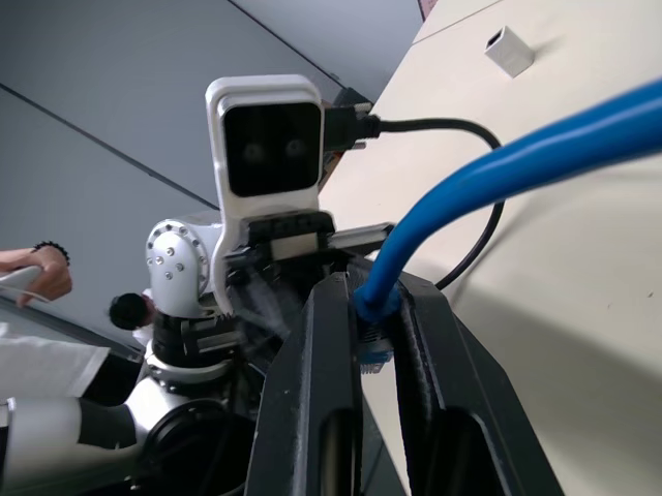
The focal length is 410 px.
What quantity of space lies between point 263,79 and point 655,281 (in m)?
0.178

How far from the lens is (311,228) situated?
0.554 ft

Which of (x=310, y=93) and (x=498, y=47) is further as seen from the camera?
(x=498, y=47)

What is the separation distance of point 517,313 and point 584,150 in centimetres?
19.6

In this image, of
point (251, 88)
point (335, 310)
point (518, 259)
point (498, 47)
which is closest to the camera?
point (335, 310)

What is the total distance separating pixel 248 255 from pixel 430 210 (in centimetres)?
11.1

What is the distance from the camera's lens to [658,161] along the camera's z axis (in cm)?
19.0

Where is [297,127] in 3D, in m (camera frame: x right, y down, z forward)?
(-0.011, -0.047, 0.161)

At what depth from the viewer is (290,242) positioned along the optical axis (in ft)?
0.542

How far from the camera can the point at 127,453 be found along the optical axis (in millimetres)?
266

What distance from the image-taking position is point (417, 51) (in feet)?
2.111

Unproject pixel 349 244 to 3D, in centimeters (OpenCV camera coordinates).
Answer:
(1.0, -0.1, 18.1)

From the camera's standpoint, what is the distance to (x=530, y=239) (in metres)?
0.234

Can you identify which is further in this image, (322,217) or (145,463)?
(145,463)

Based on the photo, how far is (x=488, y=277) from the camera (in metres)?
0.247

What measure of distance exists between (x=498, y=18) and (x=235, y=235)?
0.422m

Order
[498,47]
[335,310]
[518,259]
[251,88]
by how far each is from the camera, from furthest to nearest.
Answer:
[498,47] > [518,259] > [251,88] > [335,310]

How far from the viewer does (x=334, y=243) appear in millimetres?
179

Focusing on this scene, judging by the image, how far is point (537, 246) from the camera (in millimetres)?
227

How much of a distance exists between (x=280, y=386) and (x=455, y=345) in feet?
0.095

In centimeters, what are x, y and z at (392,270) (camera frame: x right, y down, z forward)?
(1.1, 0.4, 6.9)

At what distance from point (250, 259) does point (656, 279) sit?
0.541 feet

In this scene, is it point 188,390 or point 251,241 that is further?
point 188,390
